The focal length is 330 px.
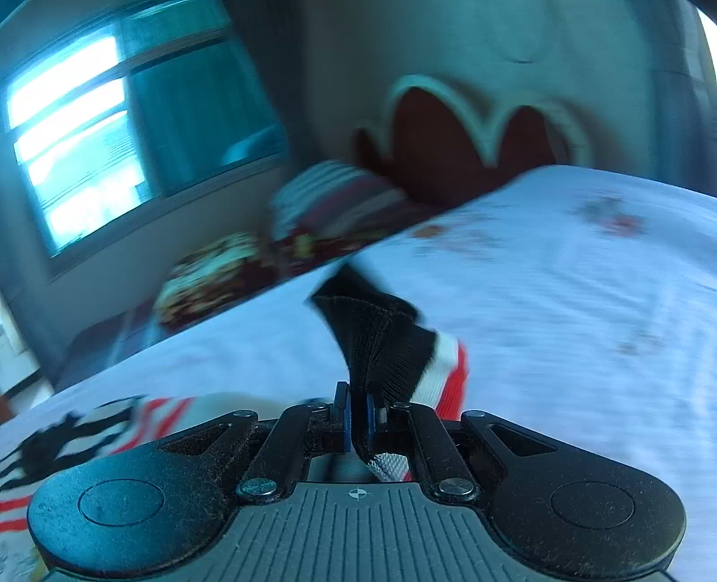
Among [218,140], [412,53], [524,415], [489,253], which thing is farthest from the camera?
[218,140]

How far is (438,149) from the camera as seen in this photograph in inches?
48.65

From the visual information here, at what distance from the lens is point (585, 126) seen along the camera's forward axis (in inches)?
26.11

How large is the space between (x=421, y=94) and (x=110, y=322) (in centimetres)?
188.3

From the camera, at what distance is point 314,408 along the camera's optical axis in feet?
0.309

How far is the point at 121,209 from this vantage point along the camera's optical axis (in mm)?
1485

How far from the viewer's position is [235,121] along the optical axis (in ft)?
5.321

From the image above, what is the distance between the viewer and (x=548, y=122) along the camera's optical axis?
0.735 meters

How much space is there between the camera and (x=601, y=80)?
0.538m

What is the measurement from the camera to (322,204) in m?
1.262

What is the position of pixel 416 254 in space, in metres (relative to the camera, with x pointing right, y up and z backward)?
(0.081, 0.078, -0.464)

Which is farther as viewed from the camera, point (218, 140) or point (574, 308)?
point (218, 140)

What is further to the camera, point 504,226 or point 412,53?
point 412,53

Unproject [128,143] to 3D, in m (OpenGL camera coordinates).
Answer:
(-1.316, 0.942, -1.385)

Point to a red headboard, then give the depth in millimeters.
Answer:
(448, 143), 1165 millimeters

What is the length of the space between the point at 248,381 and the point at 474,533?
313 mm

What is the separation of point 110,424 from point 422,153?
1440 mm

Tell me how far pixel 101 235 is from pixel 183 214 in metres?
0.514
